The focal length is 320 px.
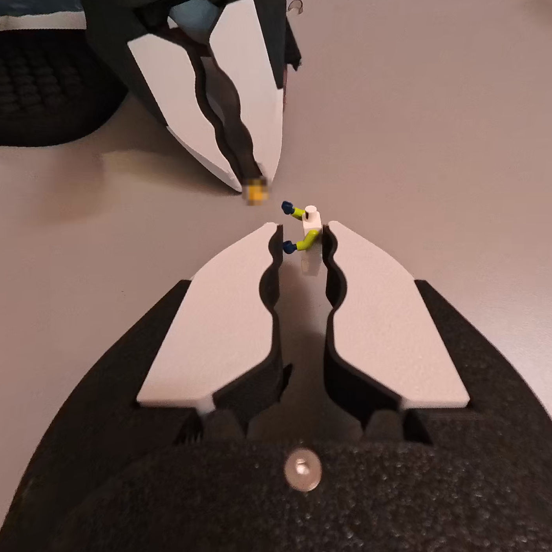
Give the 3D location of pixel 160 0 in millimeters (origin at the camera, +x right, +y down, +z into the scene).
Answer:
(-52, -127, 139)

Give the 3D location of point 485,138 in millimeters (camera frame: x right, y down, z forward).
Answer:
(141, -93, 192)

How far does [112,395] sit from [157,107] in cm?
15.4

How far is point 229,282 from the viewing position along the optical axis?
0.096 meters

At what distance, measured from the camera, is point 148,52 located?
0.154m

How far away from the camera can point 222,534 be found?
47 mm

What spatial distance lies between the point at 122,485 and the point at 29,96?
1.003 ft

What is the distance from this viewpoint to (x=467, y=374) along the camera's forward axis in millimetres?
67

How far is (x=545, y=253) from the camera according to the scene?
6.23 inches

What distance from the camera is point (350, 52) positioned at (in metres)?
0.243

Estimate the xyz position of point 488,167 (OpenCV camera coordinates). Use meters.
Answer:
(0.135, -0.070, 0.183)

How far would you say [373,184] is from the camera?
0.631 ft

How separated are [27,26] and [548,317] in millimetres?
525

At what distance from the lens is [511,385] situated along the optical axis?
0.210ft

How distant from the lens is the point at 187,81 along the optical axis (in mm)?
160

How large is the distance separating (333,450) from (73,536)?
3.8cm

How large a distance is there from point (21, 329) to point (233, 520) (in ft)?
0.650
